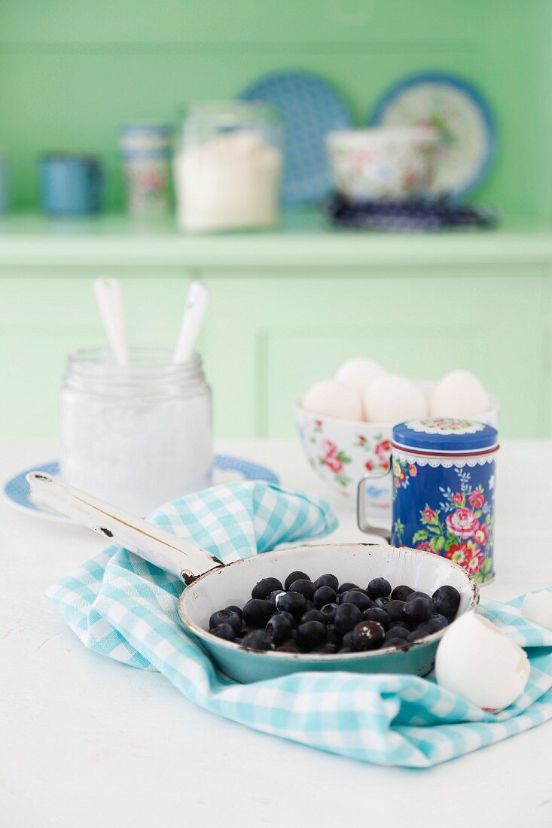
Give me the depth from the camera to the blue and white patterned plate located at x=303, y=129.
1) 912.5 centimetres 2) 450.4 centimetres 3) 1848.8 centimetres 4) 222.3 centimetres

4

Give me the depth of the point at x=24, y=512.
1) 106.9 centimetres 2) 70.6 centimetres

1

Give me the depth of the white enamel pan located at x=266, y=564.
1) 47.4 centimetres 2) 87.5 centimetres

2

